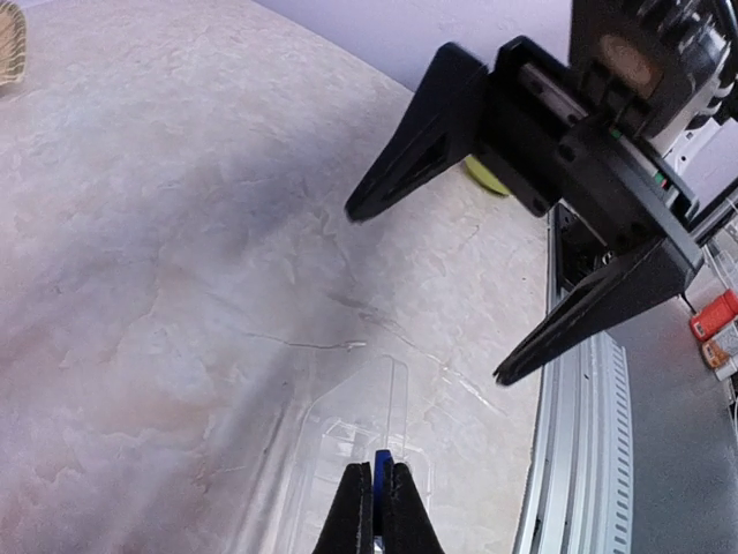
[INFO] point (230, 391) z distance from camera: 19.0 cm
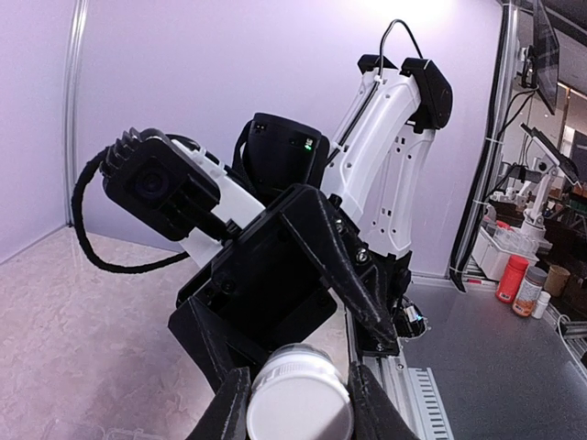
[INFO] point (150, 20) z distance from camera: 59.5 cm
